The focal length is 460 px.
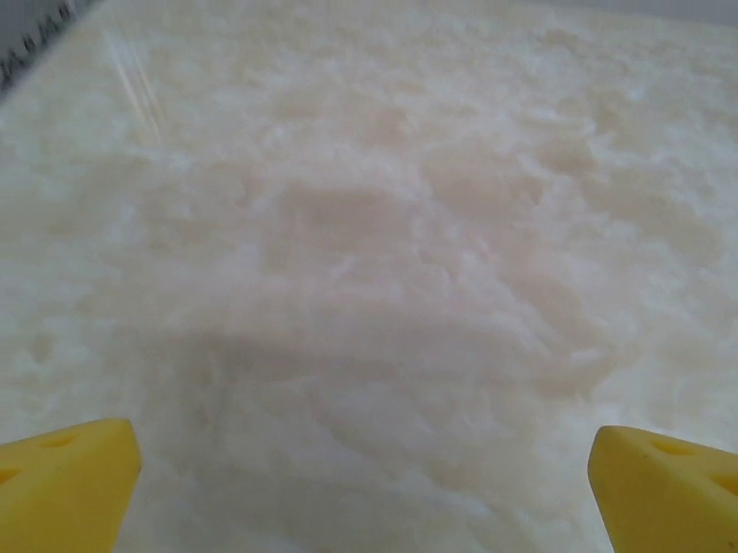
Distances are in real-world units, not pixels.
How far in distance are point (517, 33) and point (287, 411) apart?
1.125 ft

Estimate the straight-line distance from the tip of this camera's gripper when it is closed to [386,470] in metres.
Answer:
0.086

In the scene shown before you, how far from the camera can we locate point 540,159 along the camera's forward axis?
275 mm

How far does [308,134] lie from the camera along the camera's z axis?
0.277 m

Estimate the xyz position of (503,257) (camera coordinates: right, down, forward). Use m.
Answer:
(0.072, -0.012, 0.231)

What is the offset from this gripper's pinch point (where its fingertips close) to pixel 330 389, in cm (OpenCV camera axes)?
(-1.4, 1.1, 9.4)

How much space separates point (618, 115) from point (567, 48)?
0.275 feet

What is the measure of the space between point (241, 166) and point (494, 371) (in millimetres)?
175

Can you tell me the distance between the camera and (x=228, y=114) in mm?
284

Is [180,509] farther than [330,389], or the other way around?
[330,389]

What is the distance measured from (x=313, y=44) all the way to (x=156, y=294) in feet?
0.750

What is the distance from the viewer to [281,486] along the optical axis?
6.52 inches

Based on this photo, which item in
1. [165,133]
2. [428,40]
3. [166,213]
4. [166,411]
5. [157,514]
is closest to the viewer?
[157,514]

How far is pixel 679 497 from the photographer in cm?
7.0

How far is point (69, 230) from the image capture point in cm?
22.7

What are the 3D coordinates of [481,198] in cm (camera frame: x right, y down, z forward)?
(6.7, -4.6, 25.4)

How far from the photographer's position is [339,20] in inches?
14.05

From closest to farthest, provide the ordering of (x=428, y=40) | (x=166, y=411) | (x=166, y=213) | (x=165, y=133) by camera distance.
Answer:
1. (x=166, y=411)
2. (x=166, y=213)
3. (x=165, y=133)
4. (x=428, y=40)

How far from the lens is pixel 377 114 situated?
0.291 m

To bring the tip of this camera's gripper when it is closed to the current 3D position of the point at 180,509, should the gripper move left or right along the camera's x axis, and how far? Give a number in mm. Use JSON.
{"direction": "left", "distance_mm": 65}

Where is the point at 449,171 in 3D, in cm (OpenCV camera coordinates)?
(5.1, -6.4, 26.5)

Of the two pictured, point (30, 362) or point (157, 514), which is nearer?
point (157, 514)

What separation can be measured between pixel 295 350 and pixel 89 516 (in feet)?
0.389

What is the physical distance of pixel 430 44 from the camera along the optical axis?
0.342m

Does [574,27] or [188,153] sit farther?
[574,27]

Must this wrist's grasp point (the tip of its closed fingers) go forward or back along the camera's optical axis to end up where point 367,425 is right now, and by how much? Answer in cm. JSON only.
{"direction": "forward", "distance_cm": 8.6}

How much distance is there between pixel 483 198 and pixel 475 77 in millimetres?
120
